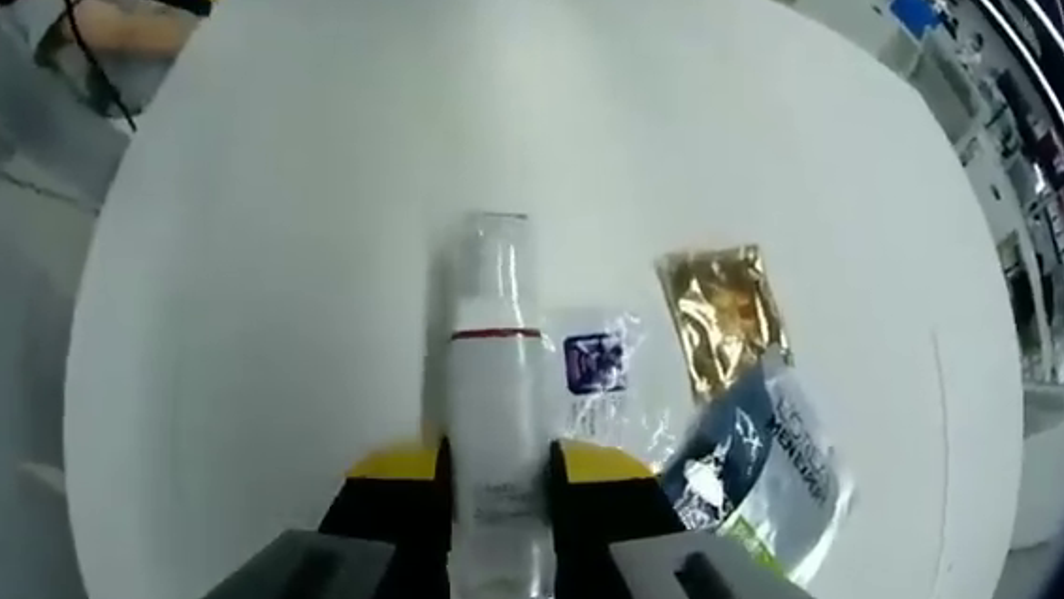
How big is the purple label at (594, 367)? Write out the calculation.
Physical span ≈ 2.2 cm
Edge pixels: (591, 334), (597, 392)
Span in pixels = sqrt((597 - 591)^2 + (392 - 334)^2) = 58 px
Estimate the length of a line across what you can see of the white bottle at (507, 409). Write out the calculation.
Physical span ≈ 2.8 cm
Edge pixels: (448, 412), (544, 408)
Span in pixels = sqrt((544 - 448)^2 + (412 - 408)^2) = 96 px
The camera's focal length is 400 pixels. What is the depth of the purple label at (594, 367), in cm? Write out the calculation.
Distance = focal length * physical span / span in pixels = 400 * 2.2 / 58 = 15.2 cm
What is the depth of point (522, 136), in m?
0.18
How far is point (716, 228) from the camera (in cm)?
17.6
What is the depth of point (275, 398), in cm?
12.3
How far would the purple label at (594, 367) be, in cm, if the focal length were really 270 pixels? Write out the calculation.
Distance = focal length * physical span / span in pixels = 270 * 2.2 / 58 = 10.2 cm
